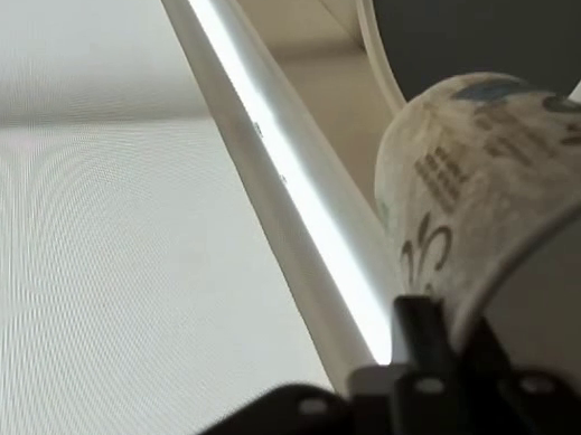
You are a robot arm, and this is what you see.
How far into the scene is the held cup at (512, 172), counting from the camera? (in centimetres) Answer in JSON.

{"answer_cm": 16.4}

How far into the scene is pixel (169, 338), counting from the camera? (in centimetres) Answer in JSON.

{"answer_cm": 65.0}

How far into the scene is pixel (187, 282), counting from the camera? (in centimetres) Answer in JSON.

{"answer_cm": 70.8}

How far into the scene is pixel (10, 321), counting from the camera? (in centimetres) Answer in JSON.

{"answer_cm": 64.5}

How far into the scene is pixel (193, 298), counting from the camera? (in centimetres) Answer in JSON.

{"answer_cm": 69.3}

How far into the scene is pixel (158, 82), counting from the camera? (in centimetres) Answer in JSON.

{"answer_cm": 99.9}

